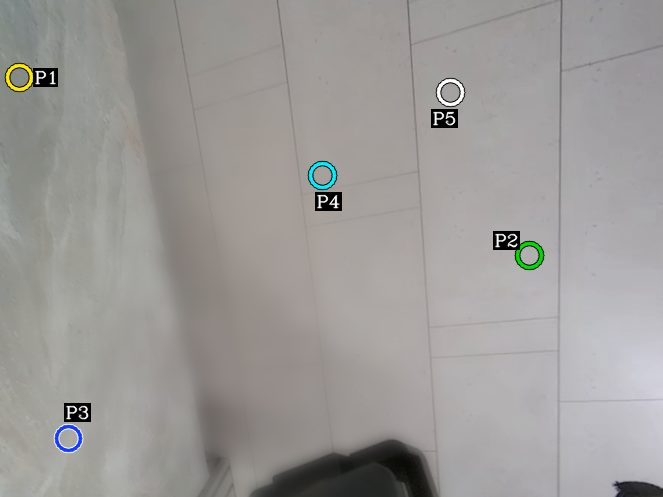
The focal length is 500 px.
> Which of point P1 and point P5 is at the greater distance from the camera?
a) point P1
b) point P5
b) point P5
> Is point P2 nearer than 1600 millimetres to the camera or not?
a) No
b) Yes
b) Yes
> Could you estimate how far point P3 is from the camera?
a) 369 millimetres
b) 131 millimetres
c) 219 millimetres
a) 369 millimetres
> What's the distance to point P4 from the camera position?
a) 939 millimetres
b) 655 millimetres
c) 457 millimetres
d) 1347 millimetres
b) 655 millimetres
